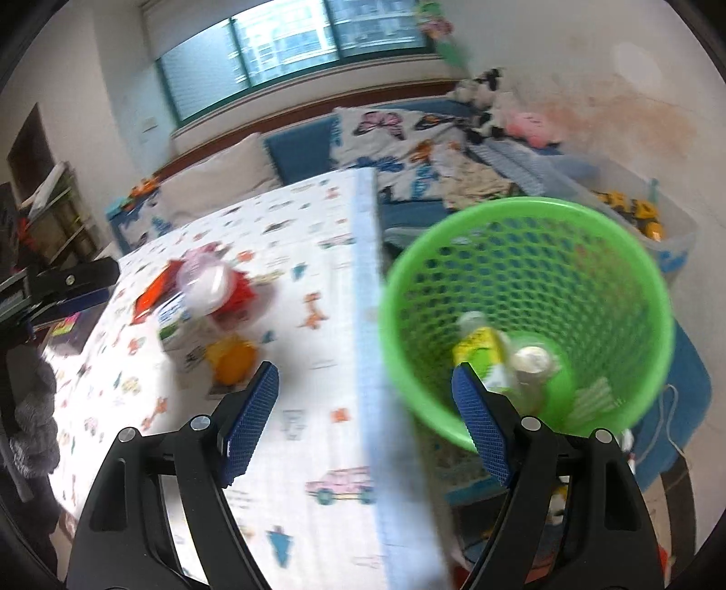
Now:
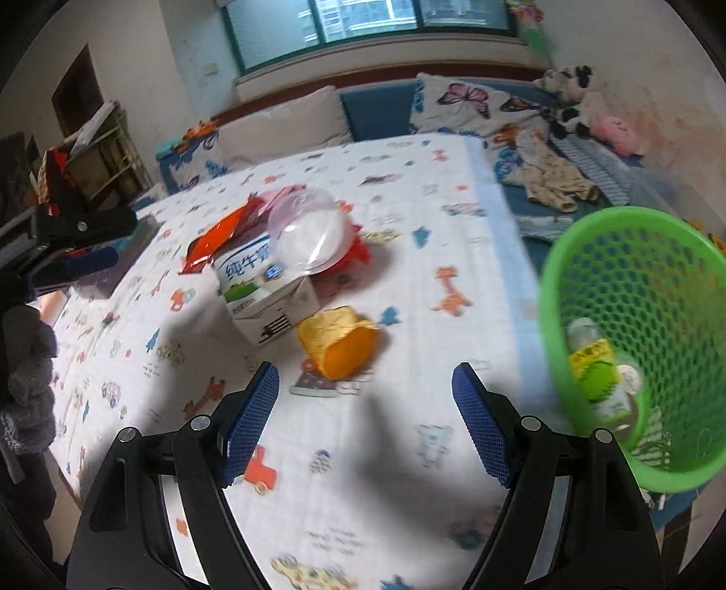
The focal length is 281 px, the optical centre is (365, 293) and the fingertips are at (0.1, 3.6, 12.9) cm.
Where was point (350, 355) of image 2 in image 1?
[237, 367]
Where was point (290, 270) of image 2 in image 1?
[196, 313]
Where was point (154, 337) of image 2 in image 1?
[118, 377]
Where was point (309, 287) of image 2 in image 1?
[213, 323]
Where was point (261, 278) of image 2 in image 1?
[180, 321]
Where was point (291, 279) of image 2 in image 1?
[197, 319]
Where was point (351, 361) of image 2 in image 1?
[238, 371]
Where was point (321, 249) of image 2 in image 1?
[213, 296]
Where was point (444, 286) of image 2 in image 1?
[309, 307]
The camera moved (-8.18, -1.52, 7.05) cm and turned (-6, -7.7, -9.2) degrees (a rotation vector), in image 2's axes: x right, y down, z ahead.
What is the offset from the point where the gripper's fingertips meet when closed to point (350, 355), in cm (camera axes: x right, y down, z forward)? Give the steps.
Same point in image 1: (237, 367)
Lens distortion: too large to triangulate
Estimated depth: about 17.1 cm
Right of the camera = (x - centre x) * depth / focal length = (350 - 365) * 17.1 / 281 = -0.9 cm
Down from the camera = (y - centre y) * depth / focal length = (355 - 293) * 17.1 / 281 = 3.8 cm
Offset = (right, down, depth) - fingertips = (-0.9, 3.8, 17.1) - (0.1, 3.6, 12.9) = (-1.0, 0.2, 4.2) cm
Is that point where the fingertips would close? no
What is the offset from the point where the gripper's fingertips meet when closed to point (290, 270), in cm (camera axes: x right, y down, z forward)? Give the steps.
Same point in image 1: (196, 313)
Lens distortion: too large to triangulate
Estimated depth: about 20.1 cm
Right of the camera = (x - centre x) * depth / focal length = (290 - 365) * 20.1 / 281 = -5.4 cm
Down from the camera = (y - centre y) * depth / focal length = (270 - 293) * 20.1 / 281 = -1.6 cm
Offset = (right, down, depth) - fingertips = (-5.4, -1.6, 20.1) - (0.1, 3.6, 12.9) = (-5.5, -5.2, 7.2) cm
Is that point where the fingertips would close? no
